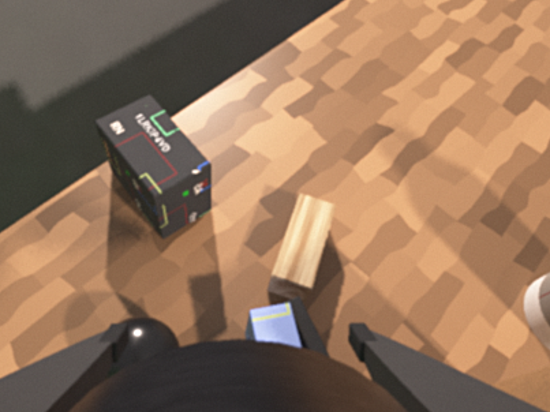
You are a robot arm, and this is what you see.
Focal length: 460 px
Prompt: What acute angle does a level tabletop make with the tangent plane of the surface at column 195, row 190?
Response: 90 deg

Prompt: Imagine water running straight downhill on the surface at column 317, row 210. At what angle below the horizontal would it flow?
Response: 0 deg

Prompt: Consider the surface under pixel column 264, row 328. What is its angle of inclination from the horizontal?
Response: 0 deg

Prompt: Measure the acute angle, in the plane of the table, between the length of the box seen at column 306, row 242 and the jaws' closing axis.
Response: 70 deg

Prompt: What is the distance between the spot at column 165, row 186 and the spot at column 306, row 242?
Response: 9 centimeters

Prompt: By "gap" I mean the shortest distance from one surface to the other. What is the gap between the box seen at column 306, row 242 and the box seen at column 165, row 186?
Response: 5 centimeters

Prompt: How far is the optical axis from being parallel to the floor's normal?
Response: 31 deg

